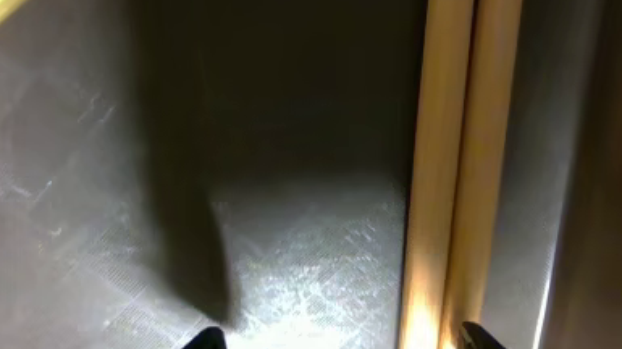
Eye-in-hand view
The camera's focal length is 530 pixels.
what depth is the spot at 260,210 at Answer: About 3.8 inches
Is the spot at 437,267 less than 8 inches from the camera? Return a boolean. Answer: True
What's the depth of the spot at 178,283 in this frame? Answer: About 4.0 inches
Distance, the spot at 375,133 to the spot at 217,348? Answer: About 1.8 inches
